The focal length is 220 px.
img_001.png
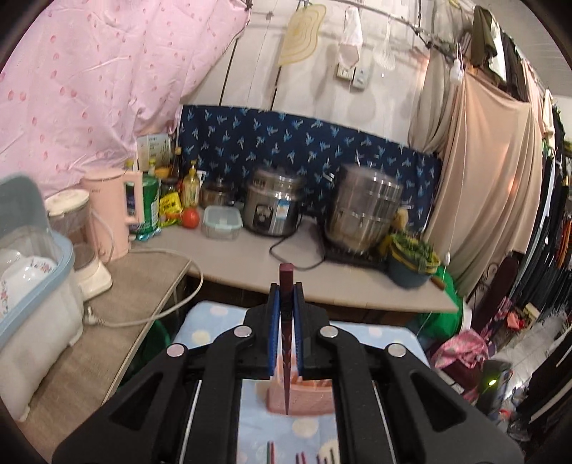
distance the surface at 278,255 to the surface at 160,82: 881 millimetres
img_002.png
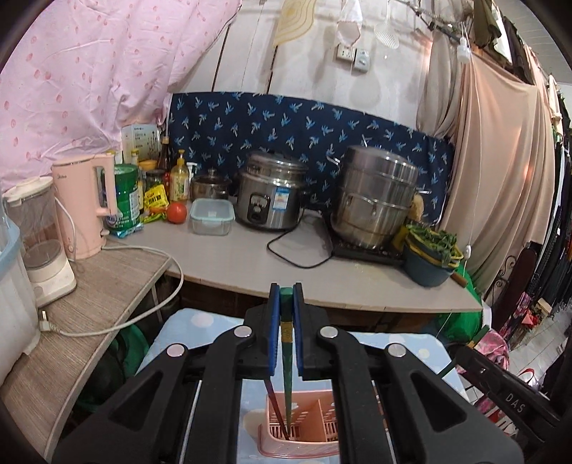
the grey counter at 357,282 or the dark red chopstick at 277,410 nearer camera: the dark red chopstick
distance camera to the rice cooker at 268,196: 715 millimetres
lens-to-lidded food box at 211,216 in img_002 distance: 662 millimetres
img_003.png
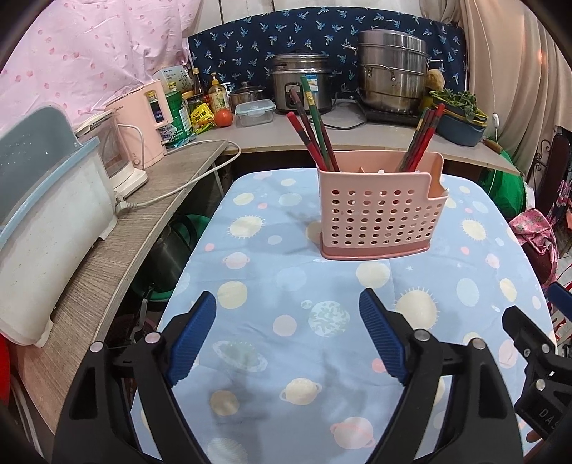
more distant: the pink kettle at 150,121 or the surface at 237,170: the surface at 237,170
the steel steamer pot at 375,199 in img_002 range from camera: 630 millimetres
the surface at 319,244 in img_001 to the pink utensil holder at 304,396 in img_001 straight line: 726 millimetres
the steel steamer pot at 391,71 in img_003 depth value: 518 millimetres
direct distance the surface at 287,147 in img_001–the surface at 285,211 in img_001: 365 millimetres
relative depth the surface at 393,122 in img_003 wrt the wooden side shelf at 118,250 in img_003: 366 millimetres
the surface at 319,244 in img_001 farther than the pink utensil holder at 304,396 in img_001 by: 686 millimetres
